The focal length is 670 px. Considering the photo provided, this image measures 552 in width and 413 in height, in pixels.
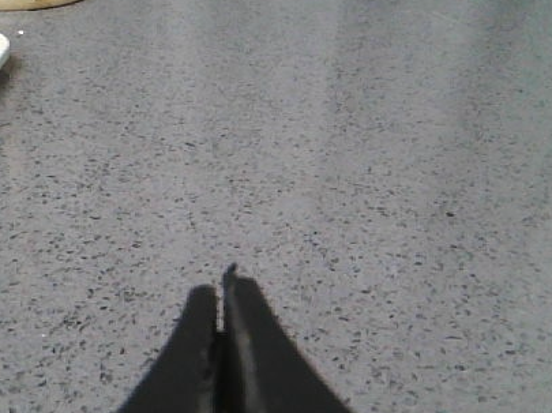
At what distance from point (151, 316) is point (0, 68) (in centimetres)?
23.6

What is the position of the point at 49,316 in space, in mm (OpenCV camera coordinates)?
(-74, 36, 220)

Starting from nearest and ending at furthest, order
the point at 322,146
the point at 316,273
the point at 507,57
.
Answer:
the point at 316,273, the point at 322,146, the point at 507,57

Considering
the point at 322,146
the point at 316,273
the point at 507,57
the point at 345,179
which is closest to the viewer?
the point at 316,273

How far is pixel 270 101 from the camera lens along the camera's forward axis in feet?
1.269

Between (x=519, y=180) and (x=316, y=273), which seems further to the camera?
(x=519, y=180)

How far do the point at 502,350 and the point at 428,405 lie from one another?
0.129 feet

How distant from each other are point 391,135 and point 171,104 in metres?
0.122

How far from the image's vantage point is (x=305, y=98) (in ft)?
1.299

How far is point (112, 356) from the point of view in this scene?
0.209 meters

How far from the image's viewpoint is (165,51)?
442mm

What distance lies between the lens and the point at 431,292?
25.5cm

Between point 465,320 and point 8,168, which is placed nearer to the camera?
point 465,320

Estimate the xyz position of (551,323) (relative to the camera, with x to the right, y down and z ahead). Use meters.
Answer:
(0.095, 0.040, 0.249)

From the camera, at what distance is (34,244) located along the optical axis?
0.820 feet

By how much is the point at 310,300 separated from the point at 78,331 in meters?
0.080

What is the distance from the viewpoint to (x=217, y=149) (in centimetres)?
33.0

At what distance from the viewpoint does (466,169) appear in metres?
0.340

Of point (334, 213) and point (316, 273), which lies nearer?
point (316, 273)

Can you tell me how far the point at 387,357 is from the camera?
0.736ft

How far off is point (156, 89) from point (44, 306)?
0.191 m

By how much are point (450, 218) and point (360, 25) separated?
0.275 metres

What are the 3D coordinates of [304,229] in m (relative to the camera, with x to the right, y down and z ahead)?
(0.012, 0.009, 0.280)
